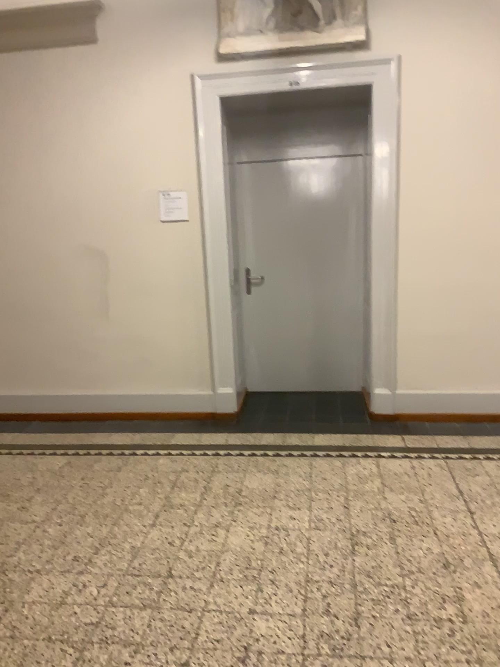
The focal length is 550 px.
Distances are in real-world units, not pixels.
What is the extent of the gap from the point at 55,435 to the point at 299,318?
7.13 ft

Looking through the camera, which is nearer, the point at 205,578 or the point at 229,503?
the point at 205,578

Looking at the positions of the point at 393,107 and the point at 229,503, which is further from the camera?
the point at 393,107

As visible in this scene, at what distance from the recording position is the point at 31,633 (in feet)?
6.97

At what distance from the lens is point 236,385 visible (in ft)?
14.3

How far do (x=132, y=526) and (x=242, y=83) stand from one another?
2.89 m

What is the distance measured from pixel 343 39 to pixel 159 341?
247cm

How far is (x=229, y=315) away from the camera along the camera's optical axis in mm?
4188

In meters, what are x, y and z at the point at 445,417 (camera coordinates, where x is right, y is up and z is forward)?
(1.43, -0.66, 4.04)

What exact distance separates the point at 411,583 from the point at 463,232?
243 cm

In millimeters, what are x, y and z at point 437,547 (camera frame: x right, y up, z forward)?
(863, -1010, 2535)

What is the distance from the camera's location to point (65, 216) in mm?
4188

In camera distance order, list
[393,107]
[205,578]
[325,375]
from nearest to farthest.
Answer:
[205,578]
[393,107]
[325,375]

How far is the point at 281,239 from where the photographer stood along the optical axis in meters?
4.65

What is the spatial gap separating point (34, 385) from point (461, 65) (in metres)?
3.92

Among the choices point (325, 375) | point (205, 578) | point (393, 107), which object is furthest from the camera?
point (325, 375)

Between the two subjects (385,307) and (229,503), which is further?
(385,307)

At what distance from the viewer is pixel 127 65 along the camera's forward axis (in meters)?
3.91

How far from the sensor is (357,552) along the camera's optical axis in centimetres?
252

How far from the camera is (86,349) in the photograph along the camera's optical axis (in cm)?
438

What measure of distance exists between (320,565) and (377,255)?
2.22 metres

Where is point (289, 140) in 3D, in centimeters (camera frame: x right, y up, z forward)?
(32, 149, 445)

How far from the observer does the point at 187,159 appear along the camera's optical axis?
399cm
